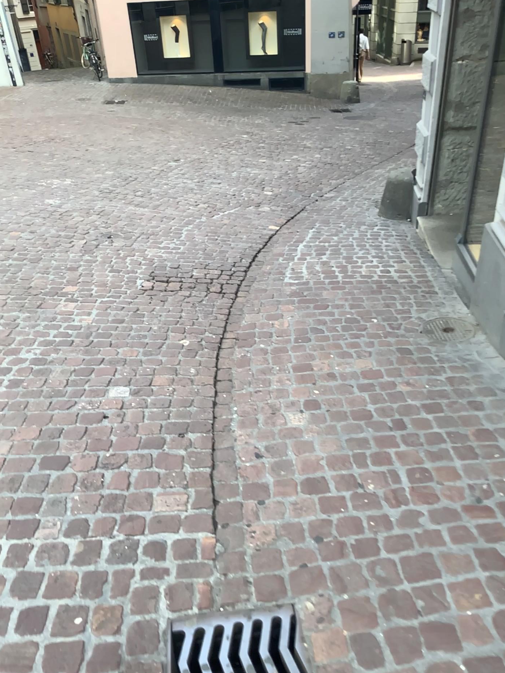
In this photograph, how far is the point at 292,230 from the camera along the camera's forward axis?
4.98 metres

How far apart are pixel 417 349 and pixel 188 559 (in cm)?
164

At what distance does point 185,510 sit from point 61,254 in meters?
2.93

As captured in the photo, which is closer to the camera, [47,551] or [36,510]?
[47,551]

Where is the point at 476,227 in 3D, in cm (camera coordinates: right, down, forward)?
(126, -61, 323)

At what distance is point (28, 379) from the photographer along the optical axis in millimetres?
2811

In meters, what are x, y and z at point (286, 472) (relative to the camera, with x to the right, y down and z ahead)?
(0.13, 0.52, 2.20)

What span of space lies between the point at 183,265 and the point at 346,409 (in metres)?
2.13

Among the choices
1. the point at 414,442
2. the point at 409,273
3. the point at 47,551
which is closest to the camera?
the point at 47,551

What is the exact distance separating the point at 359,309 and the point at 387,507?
166 cm

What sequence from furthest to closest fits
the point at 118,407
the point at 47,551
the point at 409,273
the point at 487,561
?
1. the point at 409,273
2. the point at 118,407
3. the point at 47,551
4. the point at 487,561

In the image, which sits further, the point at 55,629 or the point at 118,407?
the point at 118,407

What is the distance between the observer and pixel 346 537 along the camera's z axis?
189 centimetres

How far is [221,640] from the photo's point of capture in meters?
1.62

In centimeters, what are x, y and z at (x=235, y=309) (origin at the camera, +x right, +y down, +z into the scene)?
(-11, -17, 356)

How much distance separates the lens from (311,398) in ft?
8.58

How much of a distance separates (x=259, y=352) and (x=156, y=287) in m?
1.15

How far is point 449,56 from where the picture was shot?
4158mm

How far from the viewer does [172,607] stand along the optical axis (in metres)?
1.71

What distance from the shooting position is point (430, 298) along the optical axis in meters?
3.54

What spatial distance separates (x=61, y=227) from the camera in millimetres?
4985

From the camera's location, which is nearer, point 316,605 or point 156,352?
point 316,605

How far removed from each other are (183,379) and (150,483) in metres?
0.74
